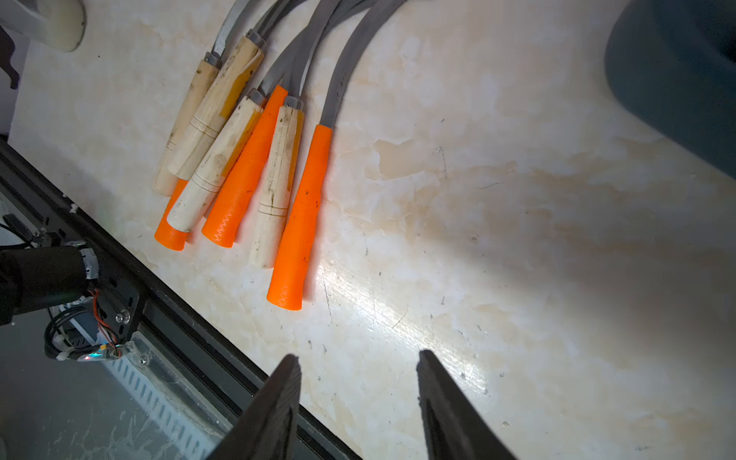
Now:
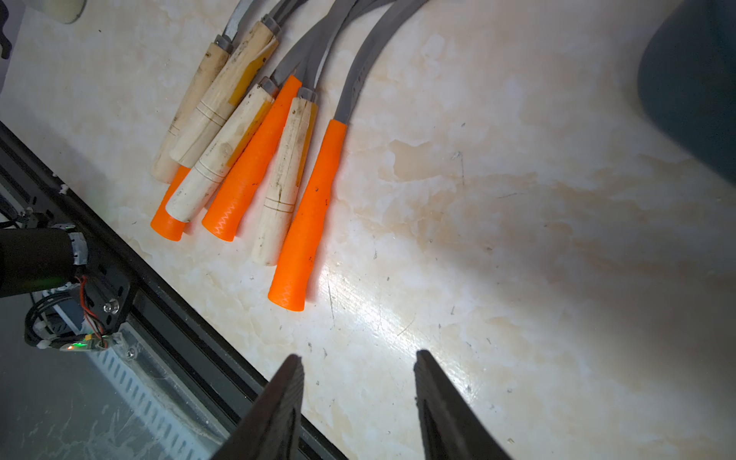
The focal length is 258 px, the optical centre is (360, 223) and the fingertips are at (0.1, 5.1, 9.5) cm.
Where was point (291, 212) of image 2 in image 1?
[285, 216]
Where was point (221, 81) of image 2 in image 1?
[212, 96]
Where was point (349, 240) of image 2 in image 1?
[340, 238]
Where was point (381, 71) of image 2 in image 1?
[362, 75]
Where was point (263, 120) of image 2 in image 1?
[254, 130]
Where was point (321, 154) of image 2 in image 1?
[309, 158]
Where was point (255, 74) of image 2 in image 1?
[243, 86]
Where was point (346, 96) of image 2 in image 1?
[330, 101]
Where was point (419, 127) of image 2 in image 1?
[401, 126]
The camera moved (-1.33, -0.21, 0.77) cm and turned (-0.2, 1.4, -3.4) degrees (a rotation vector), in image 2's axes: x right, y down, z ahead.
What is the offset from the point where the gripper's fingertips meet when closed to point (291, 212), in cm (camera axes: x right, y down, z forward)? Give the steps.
In image 1: (285, 216)
Lens distortion: small, but non-square pixels can throw off triangulation
Depth ≈ 21.4 cm
Right of the camera = (x − centre x) × depth ÷ focal length = (291 − 360) × 21.4 ÷ 258 = -5.7 cm
Down from the camera = (y − centre y) × depth ÷ focal length = (212 − 223) × 21.4 ÷ 258 = -0.9 cm
From the fingertips = (right, down, depth) − fingertips = (-5.7, -0.9, 21.4) − (0.1, 5.1, 9.5) = (-5.8, -6.0, 11.9) cm
Between the fingers? no
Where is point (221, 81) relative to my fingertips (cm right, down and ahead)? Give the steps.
In image 1: (212, 96)
Lens distortion: small, but non-square pixels can throw off triangulation
Depth ≈ 20.9 cm
Right of the camera ≈ -11.2 cm
Down from the camera ≈ -10.8 cm
From the fingertips = (right, down, depth) − fingertips = (-11.2, -10.8, 20.9) − (0.1, 5.1, 9.5) = (-11.3, -15.9, 11.4) cm
Between the fingers? no
